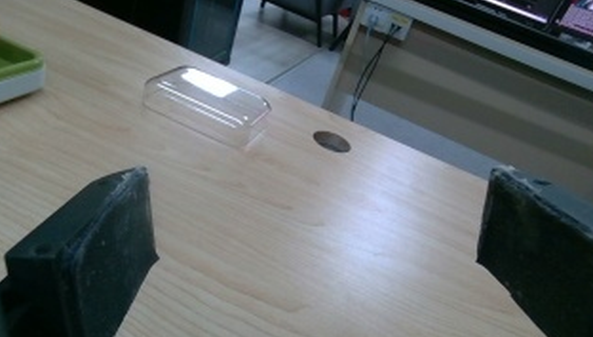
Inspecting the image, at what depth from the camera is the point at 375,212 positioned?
40.9cm

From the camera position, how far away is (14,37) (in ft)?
1.682

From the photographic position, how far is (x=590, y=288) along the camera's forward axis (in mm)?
68

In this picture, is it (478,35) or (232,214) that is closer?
(232,214)

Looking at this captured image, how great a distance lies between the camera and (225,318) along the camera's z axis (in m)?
0.259

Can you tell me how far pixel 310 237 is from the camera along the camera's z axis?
350mm

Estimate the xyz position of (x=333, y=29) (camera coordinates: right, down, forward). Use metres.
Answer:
(0.229, -0.856, 2.568)

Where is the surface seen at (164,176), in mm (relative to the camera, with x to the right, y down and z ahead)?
(-116, 7, 363)

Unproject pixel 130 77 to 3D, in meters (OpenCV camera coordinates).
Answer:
(-0.204, -0.111, 0.504)

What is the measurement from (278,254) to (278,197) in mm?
76

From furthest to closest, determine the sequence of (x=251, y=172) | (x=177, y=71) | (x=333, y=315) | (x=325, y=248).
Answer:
(x=177, y=71) > (x=251, y=172) > (x=325, y=248) > (x=333, y=315)

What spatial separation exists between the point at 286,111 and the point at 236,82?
85 millimetres

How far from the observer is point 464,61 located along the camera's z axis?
1.311 metres

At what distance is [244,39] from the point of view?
239.2cm

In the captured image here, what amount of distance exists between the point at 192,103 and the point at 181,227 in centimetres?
17.7

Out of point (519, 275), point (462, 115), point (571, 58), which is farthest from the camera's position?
point (462, 115)

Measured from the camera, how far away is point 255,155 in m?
0.434

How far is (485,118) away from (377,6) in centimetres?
50.8

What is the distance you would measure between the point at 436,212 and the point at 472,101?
1038 millimetres

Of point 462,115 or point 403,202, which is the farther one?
point 462,115

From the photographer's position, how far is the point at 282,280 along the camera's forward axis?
0.300 metres

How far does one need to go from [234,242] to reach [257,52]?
2.056 metres

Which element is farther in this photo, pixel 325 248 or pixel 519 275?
pixel 325 248
